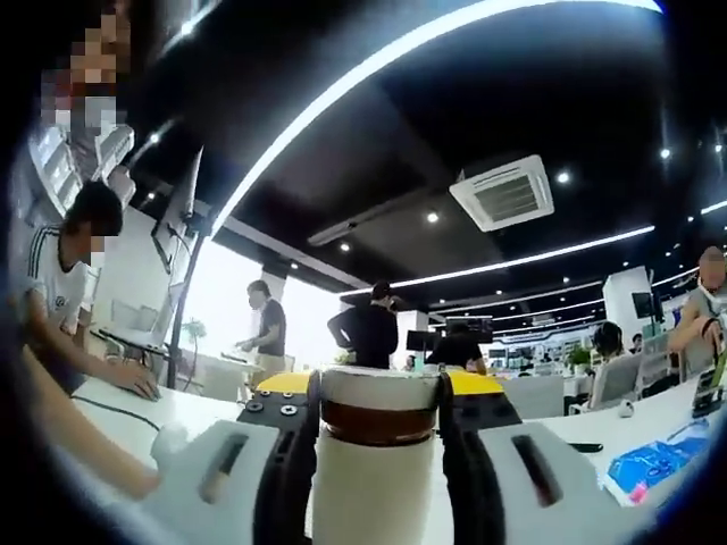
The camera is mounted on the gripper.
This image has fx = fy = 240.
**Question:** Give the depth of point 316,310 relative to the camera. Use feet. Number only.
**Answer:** 18.1

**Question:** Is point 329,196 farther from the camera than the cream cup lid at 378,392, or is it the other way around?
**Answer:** point 329,196

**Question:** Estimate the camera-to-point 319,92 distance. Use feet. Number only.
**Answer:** 5.6

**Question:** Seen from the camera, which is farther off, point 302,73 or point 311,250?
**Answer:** point 311,250

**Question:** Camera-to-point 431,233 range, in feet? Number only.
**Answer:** 11.8

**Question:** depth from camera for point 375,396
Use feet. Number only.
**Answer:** 0.3

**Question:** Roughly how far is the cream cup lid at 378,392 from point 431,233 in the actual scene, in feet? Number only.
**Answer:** 12.0

